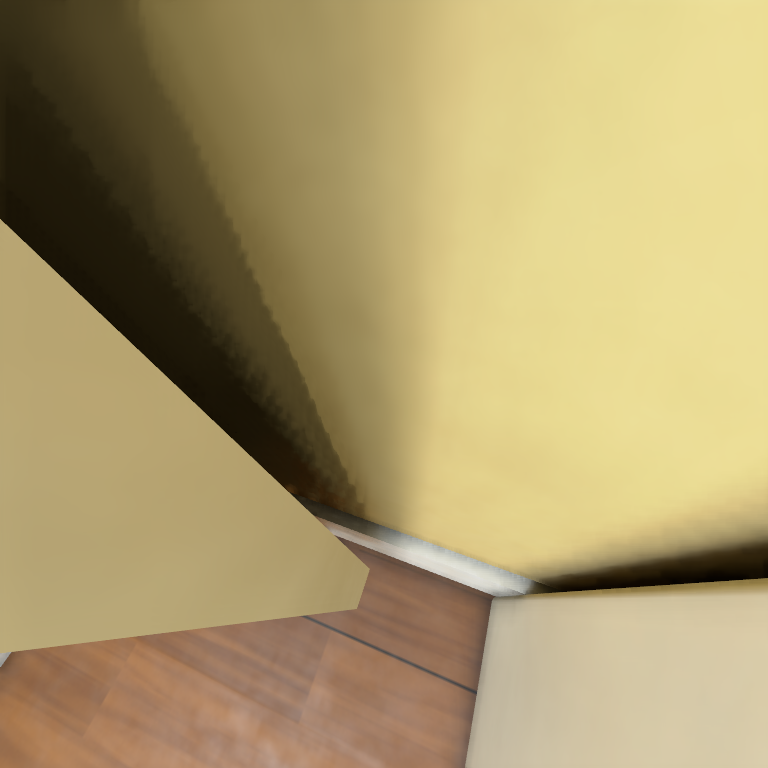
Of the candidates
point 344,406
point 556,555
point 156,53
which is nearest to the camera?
point 156,53

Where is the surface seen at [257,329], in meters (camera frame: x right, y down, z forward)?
(-0.060, -0.026, 0.166)

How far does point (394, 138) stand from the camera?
0.253 feet

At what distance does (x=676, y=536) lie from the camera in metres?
0.20

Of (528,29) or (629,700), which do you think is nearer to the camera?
(528,29)

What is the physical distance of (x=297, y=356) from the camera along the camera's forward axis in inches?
6.90

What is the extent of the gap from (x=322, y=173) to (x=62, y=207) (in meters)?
0.12

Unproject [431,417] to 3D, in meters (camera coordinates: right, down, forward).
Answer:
(0.025, 0.017, 0.181)

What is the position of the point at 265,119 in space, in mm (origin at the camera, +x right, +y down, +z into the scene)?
(-28, -63, 83)

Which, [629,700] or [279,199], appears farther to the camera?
[629,700]

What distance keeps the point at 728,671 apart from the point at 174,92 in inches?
11.40

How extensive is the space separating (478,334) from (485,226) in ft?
0.13

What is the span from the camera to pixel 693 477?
146mm

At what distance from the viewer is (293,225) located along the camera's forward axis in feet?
0.35

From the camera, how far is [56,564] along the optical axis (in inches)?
2.42

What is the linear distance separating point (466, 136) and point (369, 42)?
2.4 cm

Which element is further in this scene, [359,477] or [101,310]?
[359,477]

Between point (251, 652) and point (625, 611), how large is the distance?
61.1 centimetres

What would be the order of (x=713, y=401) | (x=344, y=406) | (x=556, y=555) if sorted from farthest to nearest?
(x=556, y=555) > (x=344, y=406) > (x=713, y=401)

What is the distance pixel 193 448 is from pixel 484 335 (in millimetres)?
93

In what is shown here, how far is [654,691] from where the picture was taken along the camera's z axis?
192 millimetres

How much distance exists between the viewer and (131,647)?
60.9cm

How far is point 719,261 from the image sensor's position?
0.08 m
